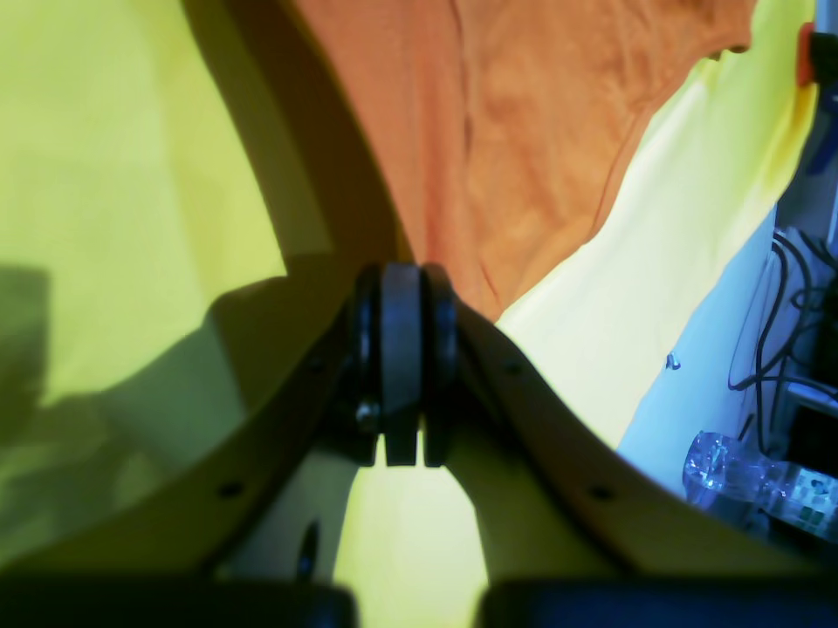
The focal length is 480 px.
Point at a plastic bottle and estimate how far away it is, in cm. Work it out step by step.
Location: (806, 498)
Edge pixels: (783, 521), (803, 467)
Span in the image = √((803 - 783)² + (521 - 467)²) = 58 px
True span ≈ 6.3 cm
Depth = focal length · true span / span in the image = 480 · 6.3 / 58 = 52.1 cm
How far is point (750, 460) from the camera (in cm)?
54.7
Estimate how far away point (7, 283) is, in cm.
11.4
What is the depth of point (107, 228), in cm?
12.5
